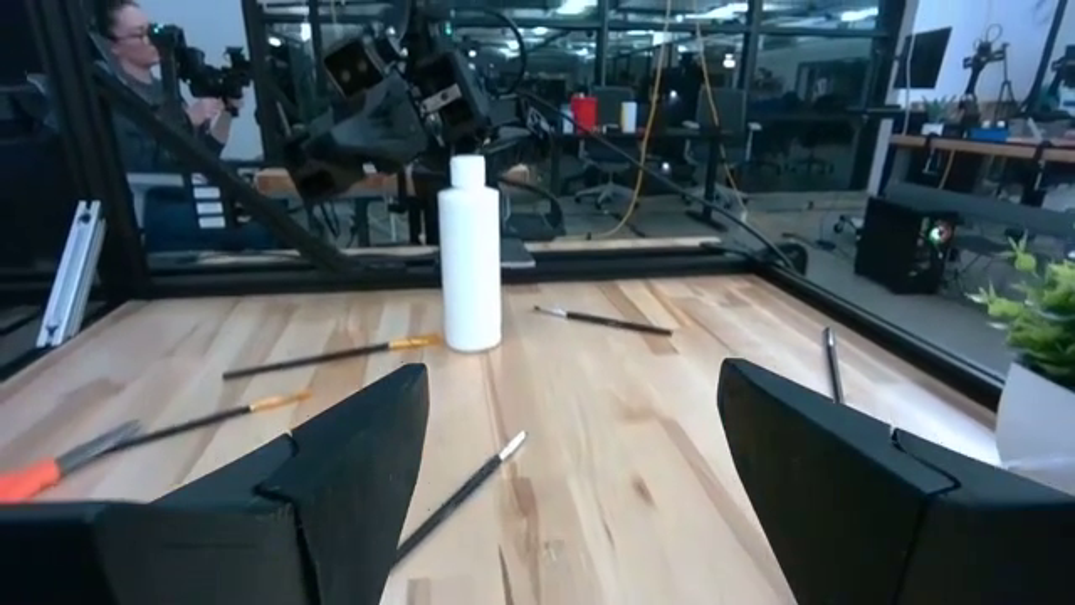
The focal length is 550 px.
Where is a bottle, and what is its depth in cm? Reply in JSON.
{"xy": [467, 202], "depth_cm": 42.9}
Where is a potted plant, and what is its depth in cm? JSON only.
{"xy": [1035, 316], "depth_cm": 28.7}
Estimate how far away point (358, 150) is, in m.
0.415
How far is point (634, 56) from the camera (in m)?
4.482
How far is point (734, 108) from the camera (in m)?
4.577
